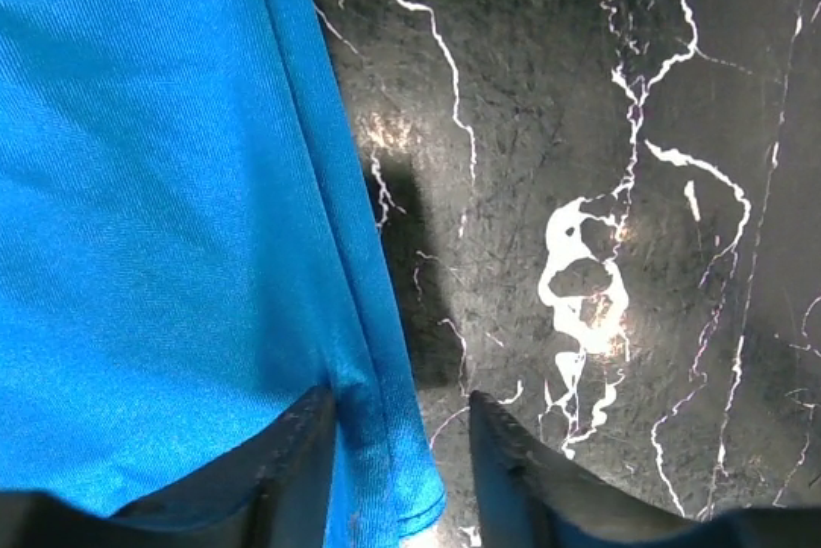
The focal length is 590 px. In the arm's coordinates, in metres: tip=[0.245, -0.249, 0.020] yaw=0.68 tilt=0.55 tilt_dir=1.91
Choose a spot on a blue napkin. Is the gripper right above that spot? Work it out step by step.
Blue napkin: at (157, 261)
Going straight down, the gripper lands at: (405, 408)
Offset right in the picture ≈ -0.055 m
Offset up in the picture ≈ 0.039 m
Picture right, in the arm's axes = (cos(yaw), sin(yaw)) = (cos(0.68), sin(0.68)) = (0.778, 0.629)
Picture up, in the arm's axes = (-sin(yaw), cos(yaw)) = (-0.629, 0.778)
Move = offset right × picture right + offset up × picture up = -0.055 × (0.778, 0.629) + 0.039 × (-0.629, 0.778) = (-0.067, -0.004) m
Goal = tip + move = (0.245, -0.249) + (-0.067, -0.004) = (0.178, -0.253) m
Length of the move = √((-0.067)² + (-0.004)²) = 0.067 m
Lined up (within 0.02 m)? 0.067 ≥ 0.02, so no
